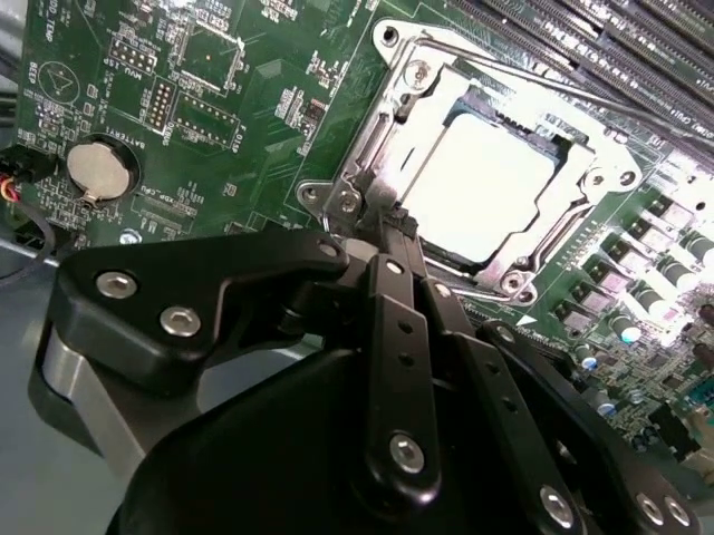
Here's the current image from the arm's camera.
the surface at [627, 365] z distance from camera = 19.6 centimetres.
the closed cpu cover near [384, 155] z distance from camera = 14.1 centimetres.
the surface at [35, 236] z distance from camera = 15.3 centimetres.
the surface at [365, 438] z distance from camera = 6.3 centimetres.
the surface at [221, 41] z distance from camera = 13.0 centimetres.
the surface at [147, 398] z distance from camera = 6.9 centimetres.
